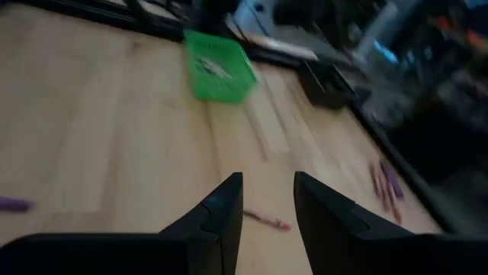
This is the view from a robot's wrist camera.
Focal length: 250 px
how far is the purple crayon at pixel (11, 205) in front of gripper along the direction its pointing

9 cm in the pointing direction.

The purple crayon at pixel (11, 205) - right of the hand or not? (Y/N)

N

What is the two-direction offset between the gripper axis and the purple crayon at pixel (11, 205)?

Go 23 cm to the left and 8 cm down.

